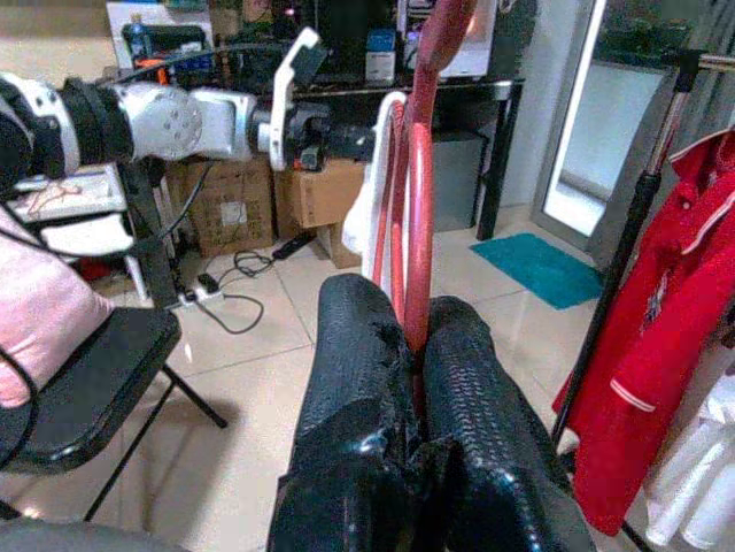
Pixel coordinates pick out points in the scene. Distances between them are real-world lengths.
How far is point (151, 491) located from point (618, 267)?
1024 mm or so.
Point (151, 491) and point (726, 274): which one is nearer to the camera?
Point (726, 274) is the nearer one.
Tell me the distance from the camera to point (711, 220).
I'd say 540 mm.
